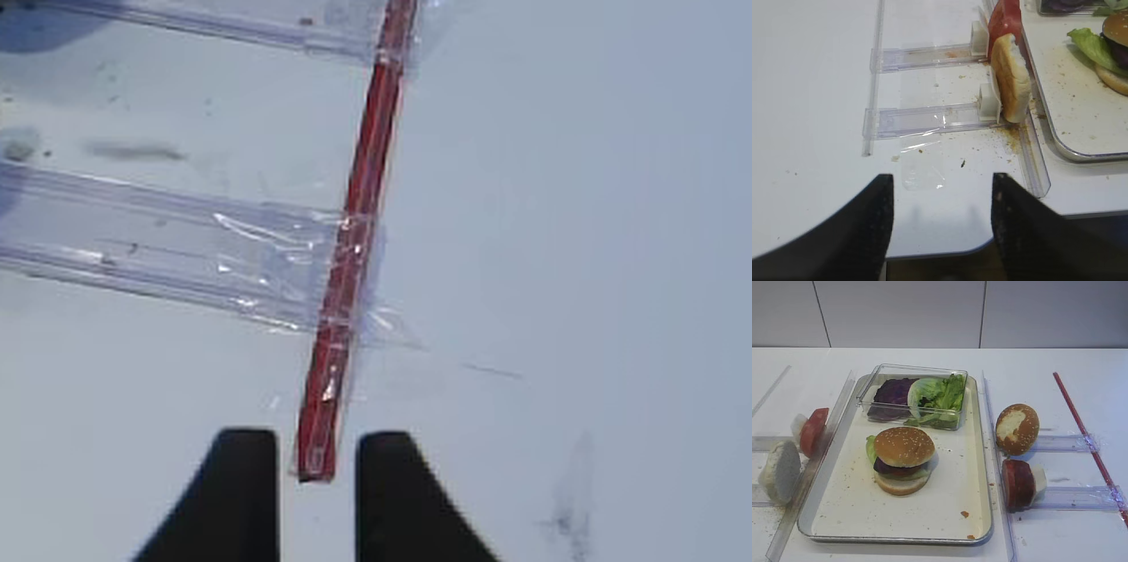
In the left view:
Fingertips: closer than 60 centimeters to the red strip near column 382, row 87?
a: No
b: Yes
b
